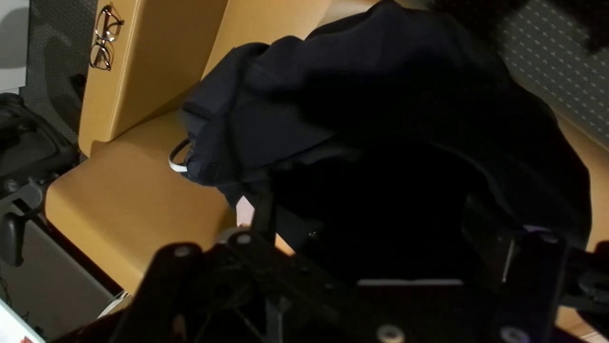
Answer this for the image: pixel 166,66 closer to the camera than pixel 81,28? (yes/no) yes
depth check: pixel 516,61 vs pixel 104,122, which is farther pixel 516,61
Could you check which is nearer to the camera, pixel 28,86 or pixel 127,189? pixel 127,189
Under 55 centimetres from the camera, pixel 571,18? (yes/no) no
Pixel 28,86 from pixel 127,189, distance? 190.3 centimetres
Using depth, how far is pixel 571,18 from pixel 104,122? 123.9 centimetres
